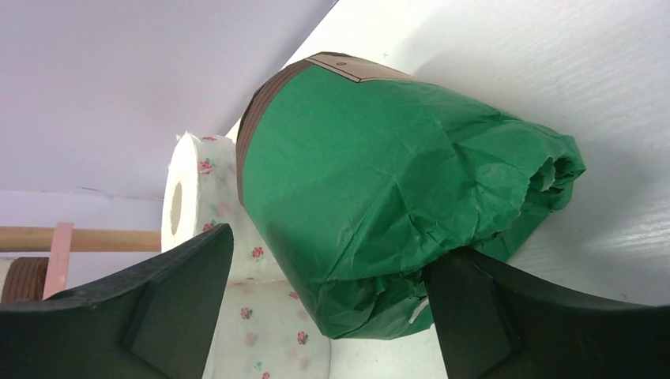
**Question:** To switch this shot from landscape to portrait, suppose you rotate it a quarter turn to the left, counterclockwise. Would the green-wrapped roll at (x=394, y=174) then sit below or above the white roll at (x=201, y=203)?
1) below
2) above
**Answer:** 2)

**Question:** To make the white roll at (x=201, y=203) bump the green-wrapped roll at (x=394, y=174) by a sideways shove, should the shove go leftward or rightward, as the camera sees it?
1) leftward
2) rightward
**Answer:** 2)

